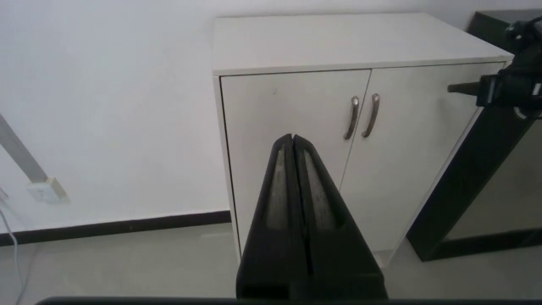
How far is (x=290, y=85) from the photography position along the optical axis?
0.44m

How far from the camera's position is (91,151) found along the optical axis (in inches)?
31.82

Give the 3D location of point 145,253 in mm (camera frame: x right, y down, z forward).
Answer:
(-460, 361, 1016)

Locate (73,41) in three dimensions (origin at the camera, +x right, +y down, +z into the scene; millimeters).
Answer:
(-442, -260, 617)

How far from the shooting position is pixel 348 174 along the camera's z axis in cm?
61.5

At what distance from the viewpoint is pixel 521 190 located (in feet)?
2.60

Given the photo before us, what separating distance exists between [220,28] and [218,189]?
0.58 meters

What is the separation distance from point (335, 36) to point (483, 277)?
3.500 ft

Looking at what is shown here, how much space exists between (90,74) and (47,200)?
19.22 inches

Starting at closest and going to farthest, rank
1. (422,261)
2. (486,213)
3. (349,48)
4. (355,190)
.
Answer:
1. (349,48)
2. (355,190)
3. (486,213)
4. (422,261)

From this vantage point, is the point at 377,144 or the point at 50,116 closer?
the point at 377,144

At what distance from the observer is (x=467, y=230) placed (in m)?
0.89

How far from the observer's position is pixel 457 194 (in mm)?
790

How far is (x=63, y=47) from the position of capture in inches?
24.51

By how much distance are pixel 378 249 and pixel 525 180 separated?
444mm

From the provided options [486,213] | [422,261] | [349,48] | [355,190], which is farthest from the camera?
[422,261]

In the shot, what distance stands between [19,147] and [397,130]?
3.197ft

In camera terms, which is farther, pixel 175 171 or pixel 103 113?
pixel 175 171

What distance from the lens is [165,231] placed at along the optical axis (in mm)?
1077

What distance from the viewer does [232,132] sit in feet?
1.57

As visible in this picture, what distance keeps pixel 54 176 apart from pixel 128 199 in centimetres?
22.4

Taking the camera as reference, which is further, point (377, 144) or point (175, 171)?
point (175, 171)

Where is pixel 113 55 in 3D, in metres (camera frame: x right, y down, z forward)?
(-0.368, -0.239, 0.649)
